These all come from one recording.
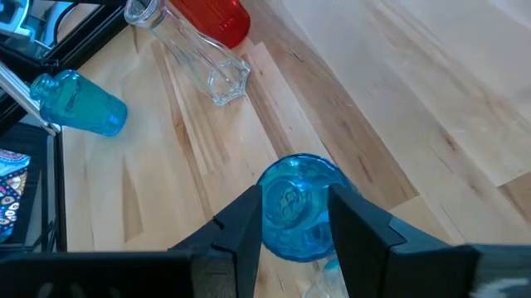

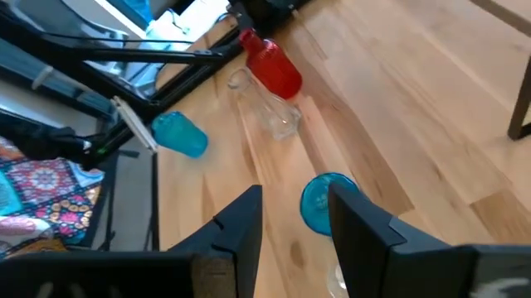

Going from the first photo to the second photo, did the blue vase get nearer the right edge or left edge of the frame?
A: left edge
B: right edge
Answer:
B
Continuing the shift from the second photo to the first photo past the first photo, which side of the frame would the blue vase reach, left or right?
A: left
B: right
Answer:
A
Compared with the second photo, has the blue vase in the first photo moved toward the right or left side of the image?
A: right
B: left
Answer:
B
